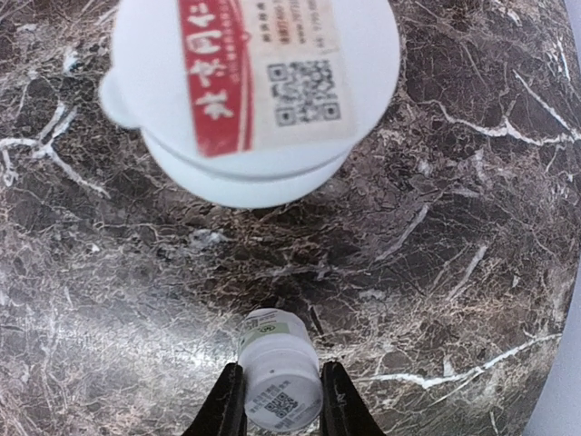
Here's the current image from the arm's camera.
What's the spacing between the jaw tips and the small white bottle @ (277,354) (m)? Reply in plain English.
0.011 metres away.
left/right distance from the fingertips to the white pill bottle @ (251,97)
(in m) Reply in plain English.
For the white pill bottle @ (251,97): 0.004 metres to the left.
